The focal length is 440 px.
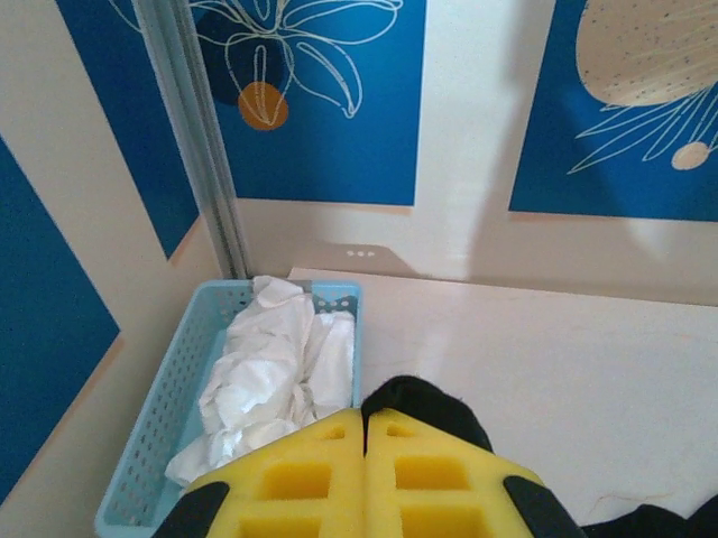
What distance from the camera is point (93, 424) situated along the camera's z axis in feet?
1.327

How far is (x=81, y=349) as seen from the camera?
0.386 metres

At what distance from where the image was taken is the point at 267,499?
0.061 m

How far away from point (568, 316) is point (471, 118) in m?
0.305

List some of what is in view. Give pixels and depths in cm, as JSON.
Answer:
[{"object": "light blue basket", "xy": [143, 454], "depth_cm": 40.9}, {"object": "white cloth garment", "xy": [269, 370], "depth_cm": 43.6}]

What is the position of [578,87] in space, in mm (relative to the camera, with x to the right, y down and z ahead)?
(234, -193, 468)

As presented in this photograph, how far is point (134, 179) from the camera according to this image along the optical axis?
0.447 m

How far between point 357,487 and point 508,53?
1.617ft

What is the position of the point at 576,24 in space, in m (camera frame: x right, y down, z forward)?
(0.213, -0.241, 0.430)

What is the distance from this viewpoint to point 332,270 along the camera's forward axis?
693 millimetres

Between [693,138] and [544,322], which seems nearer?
[693,138]

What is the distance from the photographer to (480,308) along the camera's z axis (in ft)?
2.042

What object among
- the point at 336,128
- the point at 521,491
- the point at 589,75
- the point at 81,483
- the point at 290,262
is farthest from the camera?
the point at 290,262

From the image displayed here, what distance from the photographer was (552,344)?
572 millimetres

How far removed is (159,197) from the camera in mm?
497

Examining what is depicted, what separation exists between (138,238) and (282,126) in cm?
21.4

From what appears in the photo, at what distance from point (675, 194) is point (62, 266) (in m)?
0.660

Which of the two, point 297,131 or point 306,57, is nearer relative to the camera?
point 306,57
